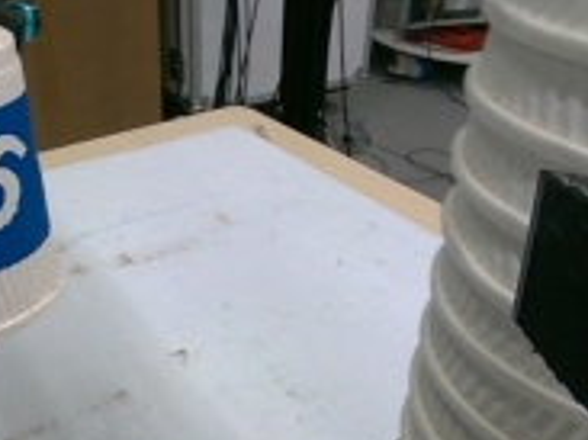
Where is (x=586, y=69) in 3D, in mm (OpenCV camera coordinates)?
(42, -22, 110)

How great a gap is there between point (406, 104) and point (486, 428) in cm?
294.3

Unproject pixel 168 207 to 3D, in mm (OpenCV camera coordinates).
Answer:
(-111, -11, 603)

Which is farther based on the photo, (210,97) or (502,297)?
(210,97)

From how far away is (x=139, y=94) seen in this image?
84.17 inches

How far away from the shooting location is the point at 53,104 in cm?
199.0

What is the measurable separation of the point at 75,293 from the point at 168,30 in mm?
1894

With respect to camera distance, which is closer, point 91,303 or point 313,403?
point 313,403

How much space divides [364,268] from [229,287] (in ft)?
0.34

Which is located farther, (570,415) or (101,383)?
(101,383)

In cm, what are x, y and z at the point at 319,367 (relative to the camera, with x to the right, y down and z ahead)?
(1.4, 9.1, 43.1)

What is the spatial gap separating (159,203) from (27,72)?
1.51 metres

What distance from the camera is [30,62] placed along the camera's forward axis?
1.90 m

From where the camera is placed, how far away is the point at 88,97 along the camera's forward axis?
2.05m

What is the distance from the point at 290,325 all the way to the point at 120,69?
1.76 metres

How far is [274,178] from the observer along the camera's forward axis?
0.66m

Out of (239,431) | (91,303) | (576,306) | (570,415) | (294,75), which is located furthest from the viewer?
(294,75)

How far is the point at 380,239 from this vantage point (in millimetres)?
576

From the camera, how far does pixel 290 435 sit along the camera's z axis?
38.1 centimetres

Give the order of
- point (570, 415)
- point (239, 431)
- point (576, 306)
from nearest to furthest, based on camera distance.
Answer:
point (576, 306), point (570, 415), point (239, 431)

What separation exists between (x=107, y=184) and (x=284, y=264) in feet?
0.67

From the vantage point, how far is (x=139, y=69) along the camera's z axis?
2105 mm

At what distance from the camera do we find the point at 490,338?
13.6 centimetres
